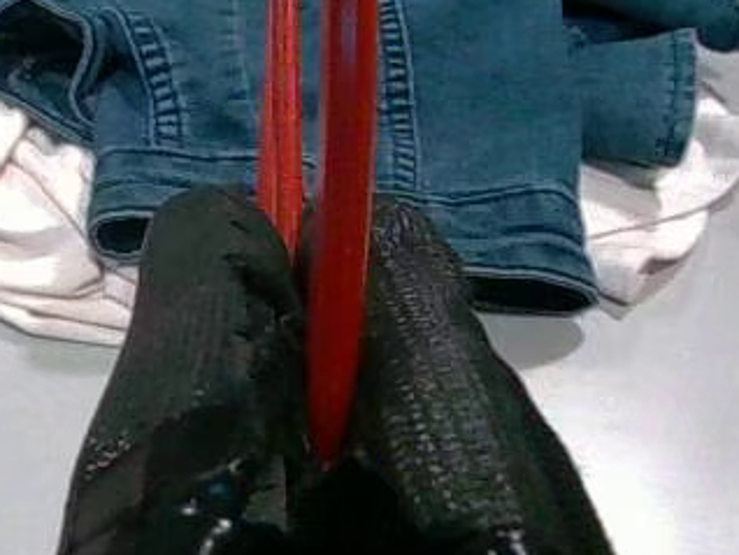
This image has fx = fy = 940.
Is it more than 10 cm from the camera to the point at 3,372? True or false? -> True
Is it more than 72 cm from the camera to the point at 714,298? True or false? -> False
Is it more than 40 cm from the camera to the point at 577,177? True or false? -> False
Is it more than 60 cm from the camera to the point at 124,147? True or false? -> False
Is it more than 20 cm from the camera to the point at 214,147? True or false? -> True
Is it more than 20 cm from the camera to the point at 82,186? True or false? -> True
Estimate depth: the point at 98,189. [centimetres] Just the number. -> 27.7
